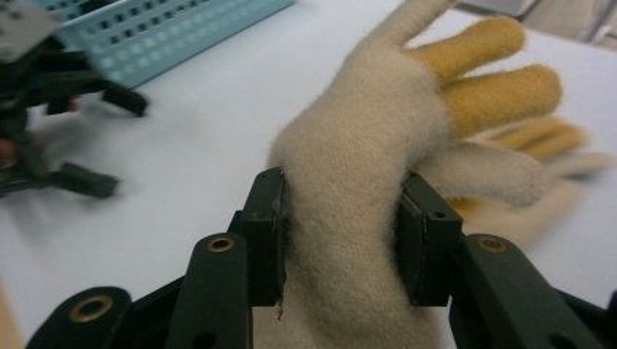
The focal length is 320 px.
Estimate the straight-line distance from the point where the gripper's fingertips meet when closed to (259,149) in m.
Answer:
0.170

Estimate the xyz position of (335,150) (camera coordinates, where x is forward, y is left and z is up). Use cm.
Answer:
(8.5, -0.7, 0.6)

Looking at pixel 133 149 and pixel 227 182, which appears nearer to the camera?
pixel 227 182

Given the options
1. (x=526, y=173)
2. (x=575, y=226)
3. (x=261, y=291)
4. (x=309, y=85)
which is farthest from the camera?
(x=309, y=85)

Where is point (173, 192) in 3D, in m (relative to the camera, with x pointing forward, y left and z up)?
(0.254, 0.108, -0.015)

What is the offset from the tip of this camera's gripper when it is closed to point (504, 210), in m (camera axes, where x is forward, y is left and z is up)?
(0.084, -0.114, -0.016)

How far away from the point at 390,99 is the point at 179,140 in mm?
244

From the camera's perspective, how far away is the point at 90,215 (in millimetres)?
245

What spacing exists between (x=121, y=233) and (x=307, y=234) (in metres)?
0.206

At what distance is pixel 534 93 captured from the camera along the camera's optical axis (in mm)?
103

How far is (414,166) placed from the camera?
9.9 centimetres

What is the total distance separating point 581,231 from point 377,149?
19.9cm

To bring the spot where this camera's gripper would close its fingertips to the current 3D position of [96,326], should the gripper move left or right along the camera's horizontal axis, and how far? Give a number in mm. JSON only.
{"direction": "left", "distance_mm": 43}

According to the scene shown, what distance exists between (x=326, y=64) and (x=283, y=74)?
0.159ft

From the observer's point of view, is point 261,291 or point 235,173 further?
point 235,173

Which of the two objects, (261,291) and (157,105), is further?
(157,105)

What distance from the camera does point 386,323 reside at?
0.252 ft

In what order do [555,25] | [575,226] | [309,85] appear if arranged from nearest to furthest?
[575,226] < [309,85] < [555,25]

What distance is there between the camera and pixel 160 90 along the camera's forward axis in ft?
1.100

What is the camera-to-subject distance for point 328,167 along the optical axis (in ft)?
0.278

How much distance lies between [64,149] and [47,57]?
8.3cm

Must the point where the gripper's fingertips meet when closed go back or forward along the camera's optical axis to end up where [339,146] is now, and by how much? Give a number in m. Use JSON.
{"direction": "back", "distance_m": 0.027}

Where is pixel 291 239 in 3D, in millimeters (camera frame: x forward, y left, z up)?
(87, 4, -18)

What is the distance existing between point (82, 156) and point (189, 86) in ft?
0.400

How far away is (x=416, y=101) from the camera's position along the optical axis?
3.59 inches

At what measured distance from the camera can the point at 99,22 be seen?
284 millimetres

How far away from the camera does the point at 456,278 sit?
0.228 feet
